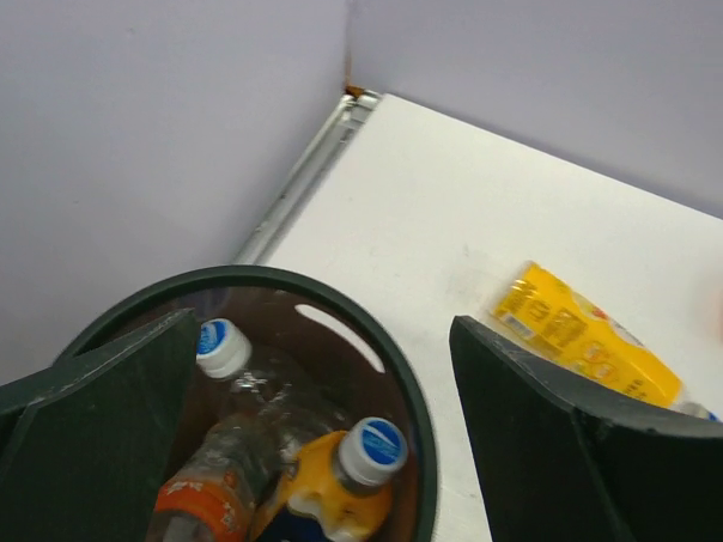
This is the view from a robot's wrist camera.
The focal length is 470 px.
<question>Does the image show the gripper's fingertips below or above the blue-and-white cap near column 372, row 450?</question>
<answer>above</answer>
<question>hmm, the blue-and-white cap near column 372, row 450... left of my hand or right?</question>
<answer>right</answer>
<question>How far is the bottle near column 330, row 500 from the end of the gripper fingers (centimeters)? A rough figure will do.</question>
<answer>approx. 14 centimeters</answer>
